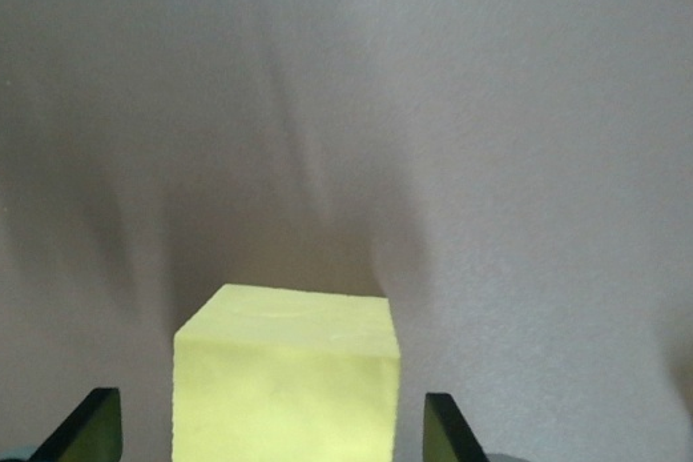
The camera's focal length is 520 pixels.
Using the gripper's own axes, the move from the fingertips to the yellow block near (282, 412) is 0.004 m to the right, 0.011 m up and 0.019 m back.
